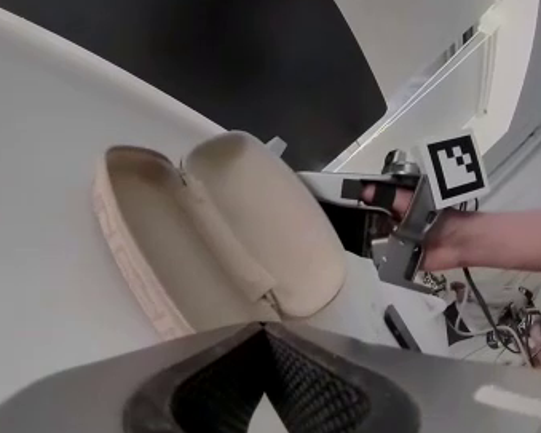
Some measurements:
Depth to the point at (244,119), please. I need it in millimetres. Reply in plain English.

The depth of the point at (244,119) is 354 millimetres.

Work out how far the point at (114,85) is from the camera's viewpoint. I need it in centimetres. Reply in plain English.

The camera is separated from the point at (114,85) by 22.8 centimetres.

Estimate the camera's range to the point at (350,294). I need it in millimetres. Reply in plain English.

Relative to the camera, the point at (350,294) sits at a depth of 355 millimetres.

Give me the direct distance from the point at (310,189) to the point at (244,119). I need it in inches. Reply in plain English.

Going straight from the point at (310,189) to the point at (244,119) covers 7.5 inches.

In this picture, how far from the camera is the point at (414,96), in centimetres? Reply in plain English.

From the viewpoint of this photo, the point at (414,96) is 80.2 centimetres away.

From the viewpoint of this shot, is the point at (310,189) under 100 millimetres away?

nope

